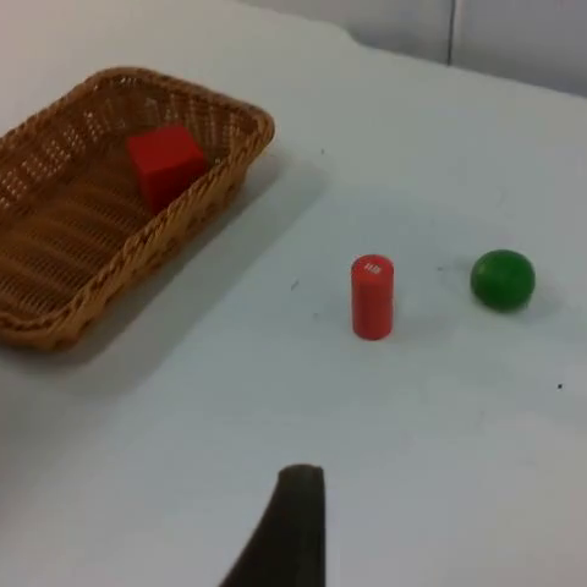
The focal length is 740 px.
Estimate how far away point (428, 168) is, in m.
0.673
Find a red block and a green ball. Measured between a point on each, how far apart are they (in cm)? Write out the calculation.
Red block: at (169, 159), depth ≈ 59.0 cm
Green ball: at (503, 274), depth ≈ 52.2 cm
Difference in the image plane ≈ 26.3 cm
Depth difference = 59.0 - 52.2 = 6.8 cm
Straight-line distance = √(difference in the image plane² + depth difference²) = √(26.3² + 6.8²) = 27.2 cm
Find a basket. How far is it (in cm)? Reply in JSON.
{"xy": [33, 235], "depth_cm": 61.8}
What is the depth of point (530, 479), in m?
0.447
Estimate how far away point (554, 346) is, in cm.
51.8
